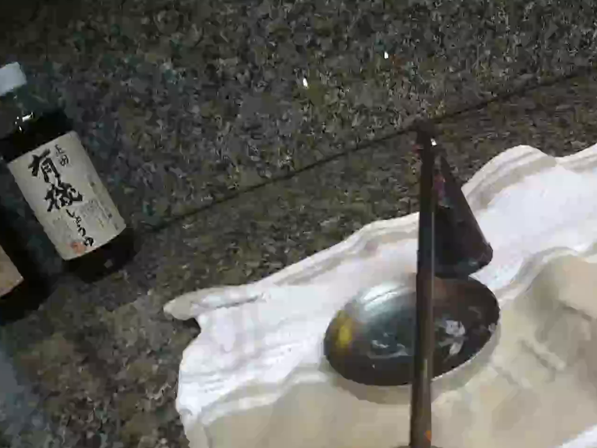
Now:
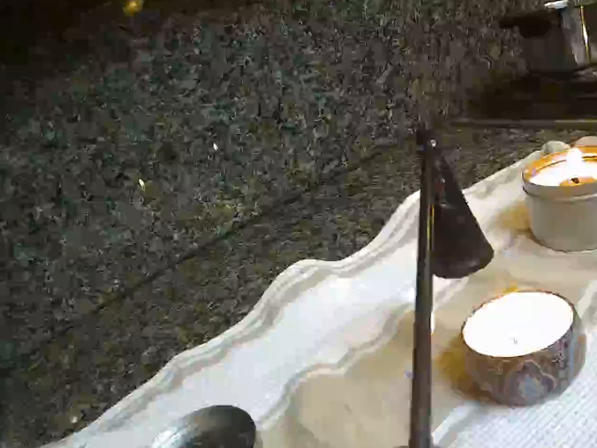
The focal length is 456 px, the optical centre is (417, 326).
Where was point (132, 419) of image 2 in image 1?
[319, 277]
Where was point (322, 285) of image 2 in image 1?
[549, 174]
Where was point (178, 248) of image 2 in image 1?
[354, 135]
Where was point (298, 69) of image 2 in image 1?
out of view
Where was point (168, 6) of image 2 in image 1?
out of view
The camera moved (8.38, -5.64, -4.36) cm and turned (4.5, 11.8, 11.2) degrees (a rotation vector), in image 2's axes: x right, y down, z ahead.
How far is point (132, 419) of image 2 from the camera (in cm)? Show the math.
In image 1: (319, 277)
Lens distortion: too large to triangulate
Depth ≈ 30.9 cm
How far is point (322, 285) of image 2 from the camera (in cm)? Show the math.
In image 1: (549, 174)
Lens distortion: small
Without the rotation = (549, 174) rotated by (-4.5, -11.8, -11.2) degrees = (424, 204)
Parallax in x = 424 - 322 = 102 px
Pixels from centre = 424 - 417 = 7 px
Depth = (focal length · move right - pixels from centre · move ahead) / parallax = (456 · 8.38 - 7 · (-4.36)) / 102 = (3821.28 - (-30.52)) / 102 = 3851.8 / 102 = 37.8 cm
